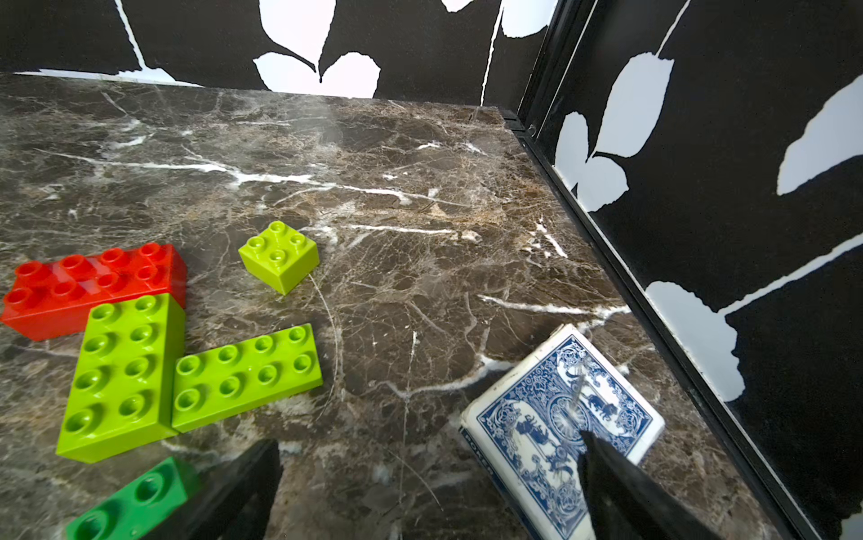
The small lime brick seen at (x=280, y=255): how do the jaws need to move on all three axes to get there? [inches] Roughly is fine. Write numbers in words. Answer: left four inches, then up one inch, then forward four inches
